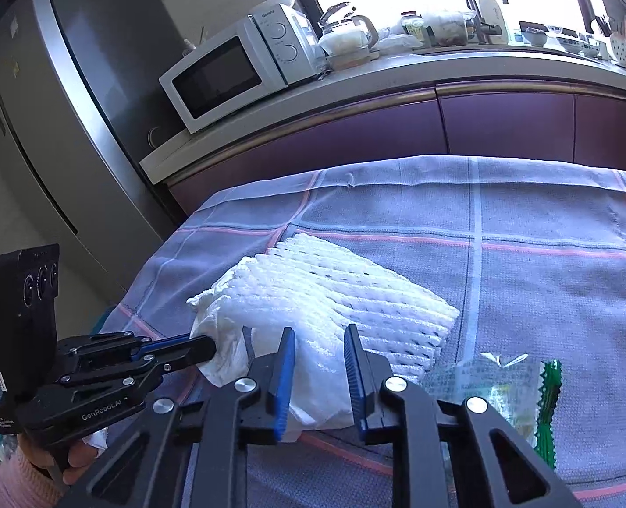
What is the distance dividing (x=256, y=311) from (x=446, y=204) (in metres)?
0.168

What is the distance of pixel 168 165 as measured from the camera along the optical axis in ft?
2.057

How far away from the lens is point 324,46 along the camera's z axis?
0.616 meters

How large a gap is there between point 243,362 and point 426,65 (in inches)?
20.84

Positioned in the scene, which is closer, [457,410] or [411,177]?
[457,410]

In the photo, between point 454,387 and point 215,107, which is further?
point 215,107

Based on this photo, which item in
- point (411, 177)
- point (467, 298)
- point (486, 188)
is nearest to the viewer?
point (467, 298)

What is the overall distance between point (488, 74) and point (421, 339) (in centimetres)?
52.3

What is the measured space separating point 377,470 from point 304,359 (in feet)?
0.215

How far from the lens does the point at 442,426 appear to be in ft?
0.189

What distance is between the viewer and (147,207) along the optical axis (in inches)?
26.21

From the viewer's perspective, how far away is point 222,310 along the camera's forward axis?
0.146 metres

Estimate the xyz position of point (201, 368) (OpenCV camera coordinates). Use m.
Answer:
(-0.078, 0.078, 0.164)

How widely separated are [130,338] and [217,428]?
15.9 cm

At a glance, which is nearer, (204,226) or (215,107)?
(204,226)

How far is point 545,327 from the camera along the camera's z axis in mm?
101

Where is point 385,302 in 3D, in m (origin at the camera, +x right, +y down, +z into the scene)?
(0.037, 0.024, 0.130)

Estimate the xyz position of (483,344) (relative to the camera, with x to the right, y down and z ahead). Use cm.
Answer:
(9.0, 4.7, 11.5)

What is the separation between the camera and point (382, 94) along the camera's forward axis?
437 mm

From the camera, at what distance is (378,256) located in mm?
190

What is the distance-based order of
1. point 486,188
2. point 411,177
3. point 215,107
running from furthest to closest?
point 215,107 > point 411,177 > point 486,188

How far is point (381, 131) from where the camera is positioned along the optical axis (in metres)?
0.481

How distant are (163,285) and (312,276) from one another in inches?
8.88
